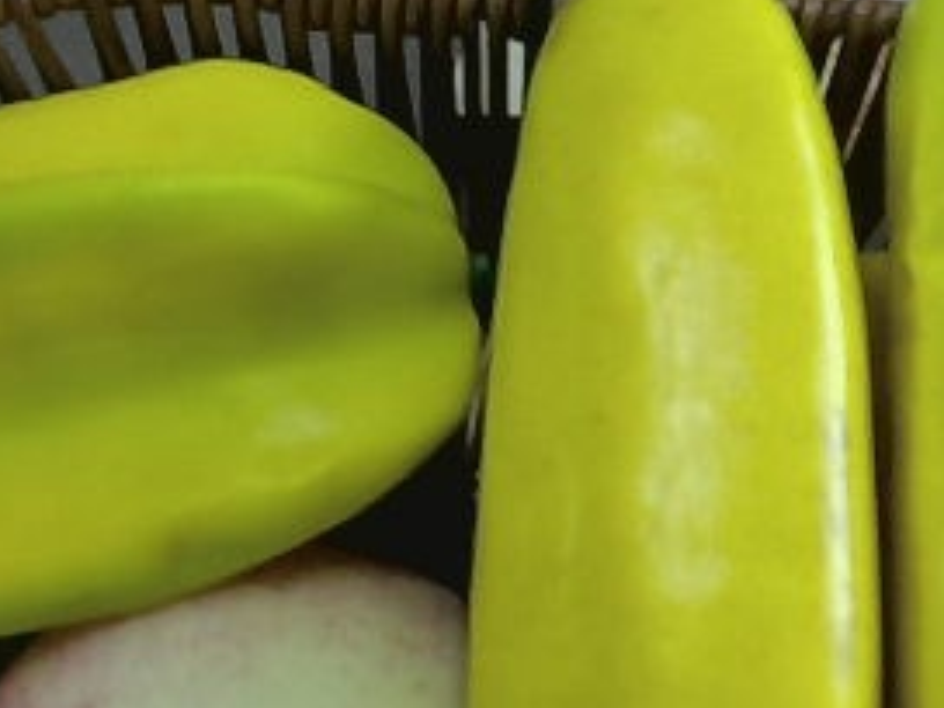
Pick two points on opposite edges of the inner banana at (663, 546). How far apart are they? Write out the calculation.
Physical size ~ 3.6 cm
Edges: (477, 546), (876, 546)
Apparent size = 876 - 477 = 399 px
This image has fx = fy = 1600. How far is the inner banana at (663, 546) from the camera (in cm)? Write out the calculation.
Depth = focal length * physical size / apparent size = 1600 * 3.6 / 399 = 14.4 cm
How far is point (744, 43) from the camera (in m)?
0.158
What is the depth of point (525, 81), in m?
0.210
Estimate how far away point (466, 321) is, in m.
0.181
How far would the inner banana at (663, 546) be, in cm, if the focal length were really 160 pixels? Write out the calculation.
Depth = focal length * physical size / apparent size = 160 * 3.6 / 399 = 1.4 cm
